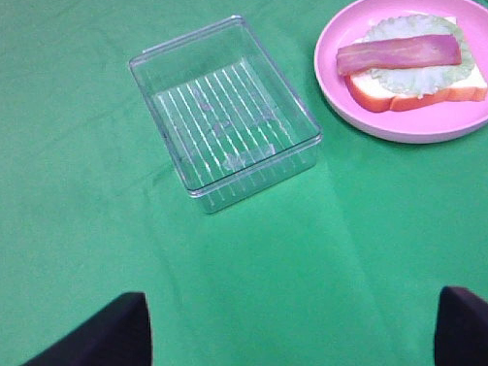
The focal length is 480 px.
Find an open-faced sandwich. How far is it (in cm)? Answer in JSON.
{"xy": [412, 62], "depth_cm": 49.4}
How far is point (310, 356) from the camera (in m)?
0.378
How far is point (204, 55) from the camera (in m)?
0.533
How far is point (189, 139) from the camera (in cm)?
50.1
